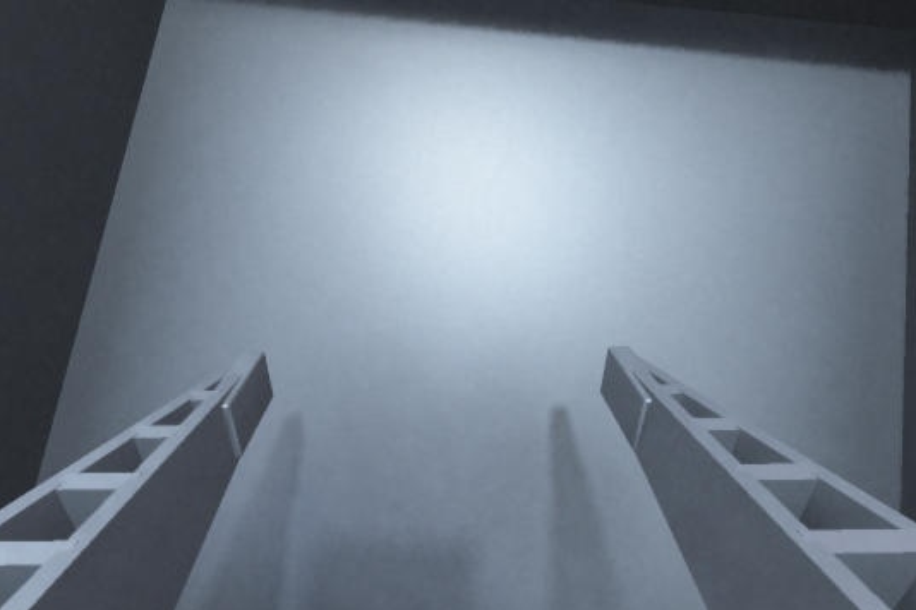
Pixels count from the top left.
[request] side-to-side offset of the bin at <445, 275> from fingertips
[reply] 0.4 centimeters right
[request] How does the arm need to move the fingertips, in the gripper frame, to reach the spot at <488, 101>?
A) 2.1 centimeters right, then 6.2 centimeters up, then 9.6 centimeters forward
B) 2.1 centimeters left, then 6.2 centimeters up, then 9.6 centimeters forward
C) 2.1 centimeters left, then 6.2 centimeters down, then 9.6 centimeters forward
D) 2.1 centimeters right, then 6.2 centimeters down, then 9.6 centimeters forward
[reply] A
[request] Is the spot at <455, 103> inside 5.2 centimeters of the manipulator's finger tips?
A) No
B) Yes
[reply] A
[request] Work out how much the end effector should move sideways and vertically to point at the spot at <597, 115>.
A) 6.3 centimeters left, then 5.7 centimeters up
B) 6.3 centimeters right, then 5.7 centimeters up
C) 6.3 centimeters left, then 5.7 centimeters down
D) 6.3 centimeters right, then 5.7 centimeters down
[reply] B
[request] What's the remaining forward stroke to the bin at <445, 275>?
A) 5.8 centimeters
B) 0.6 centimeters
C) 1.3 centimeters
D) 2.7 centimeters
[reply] A
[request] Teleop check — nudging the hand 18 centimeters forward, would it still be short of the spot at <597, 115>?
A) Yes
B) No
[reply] B
